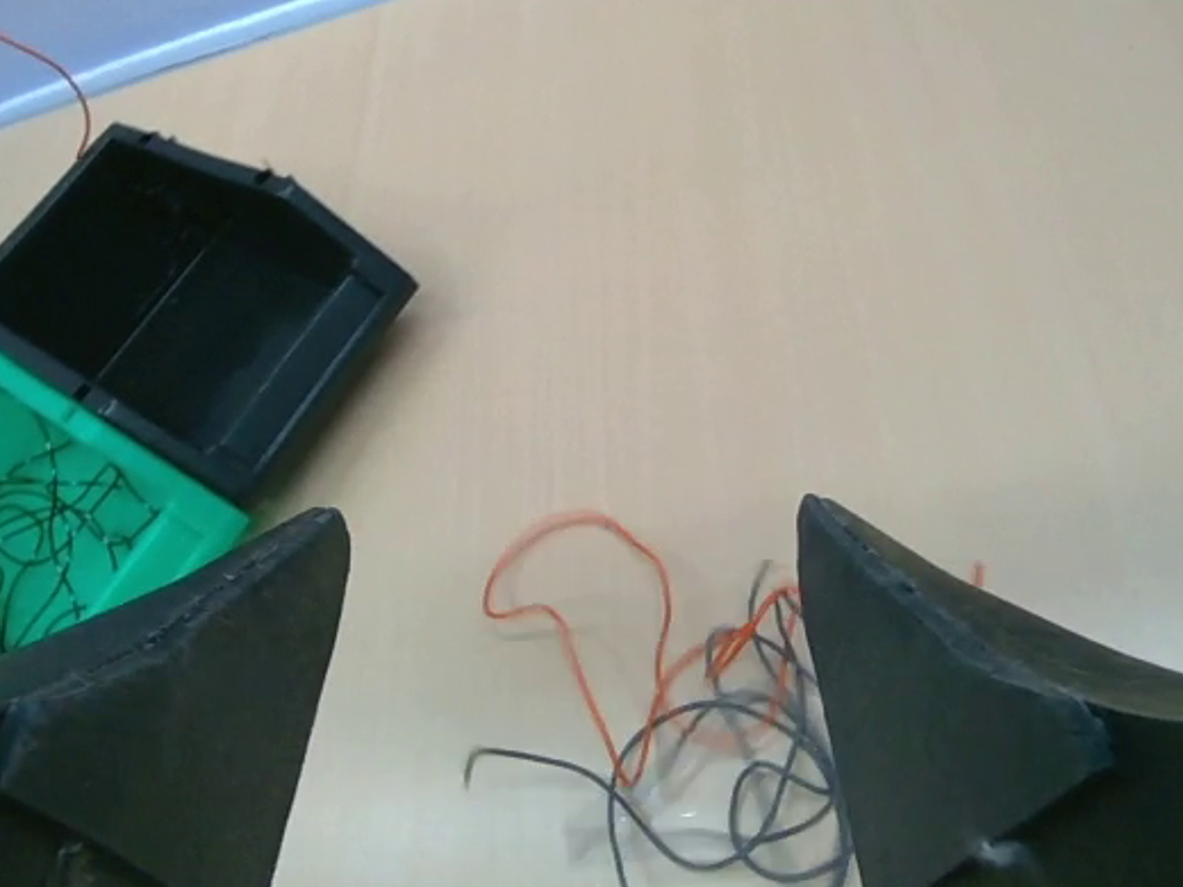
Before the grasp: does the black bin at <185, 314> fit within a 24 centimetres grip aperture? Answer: yes
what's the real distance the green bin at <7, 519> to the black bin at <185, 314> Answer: My estimate is 12.8 centimetres.
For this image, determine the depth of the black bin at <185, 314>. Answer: Around 46.5 centimetres.
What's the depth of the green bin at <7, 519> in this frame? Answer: Somewhere near 42.4 centimetres.
